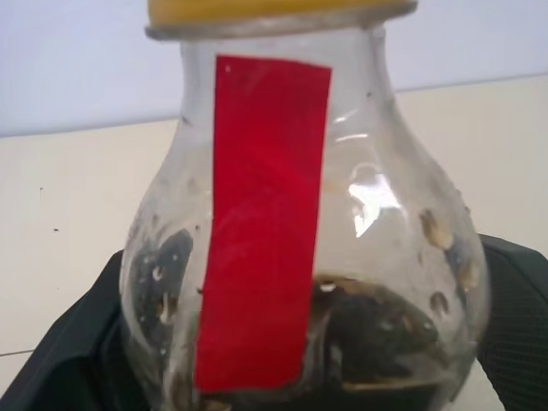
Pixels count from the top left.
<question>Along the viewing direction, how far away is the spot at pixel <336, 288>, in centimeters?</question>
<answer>7 centimeters or so.</answer>
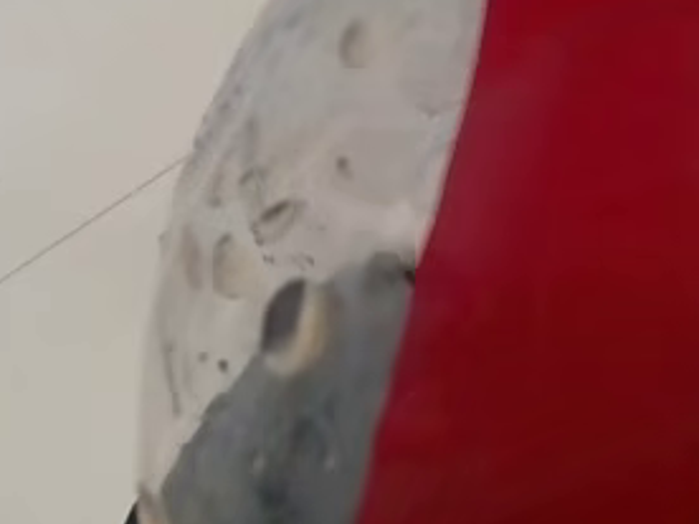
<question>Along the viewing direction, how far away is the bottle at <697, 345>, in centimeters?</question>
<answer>6 centimeters or so.</answer>
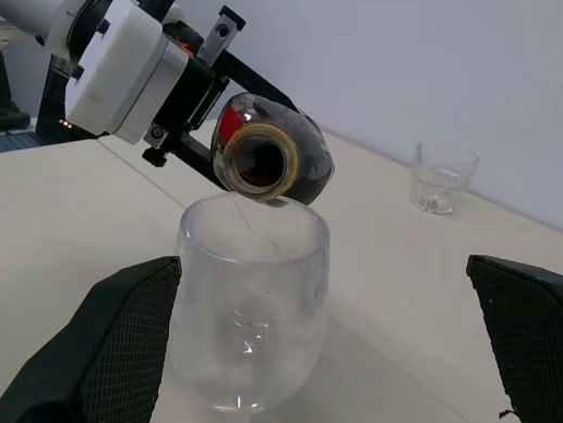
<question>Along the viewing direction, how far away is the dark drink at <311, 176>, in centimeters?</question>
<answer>18 centimeters or so.</answer>
